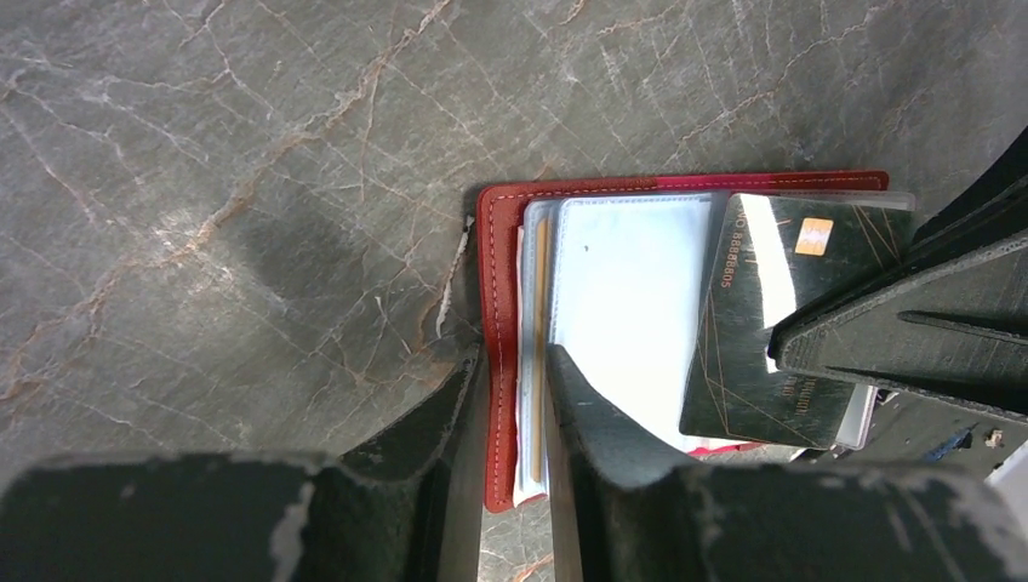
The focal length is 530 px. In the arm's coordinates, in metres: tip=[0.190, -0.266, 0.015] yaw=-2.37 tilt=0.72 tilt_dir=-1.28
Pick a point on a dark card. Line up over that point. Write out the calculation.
Dark card: at (801, 247)
Going straight down, the gripper lands at: (511, 354)
Offset right in the picture ≈ 0.087 m
Offset up in the picture ≈ 0.029 m
Picture right, in the arm's axes = (cos(yaw), sin(yaw)) = (cos(-2.37), sin(-2.37)) = (-0.717, -0.697)
Picture up, in the arm's axes = (-sin(yaw), cos(yaw)) = (0.697, -0.717)
Move = offset right × picture right + offset up × picture up = 0.087 × (-0.717, -0.697) + 0.029 × (0.697, -0.717) = (-0.042, -0.081) m
New position = tip + move = (0.190, -0.266) + (-0.042, -0.081) = (0.148, -0.347) m
Distance to move = √((-0.042)² + (-0.081)²) = 0.091 m
Lined up to begin with (within 0.02 m)? 0.091 ≥ 0.02, so no
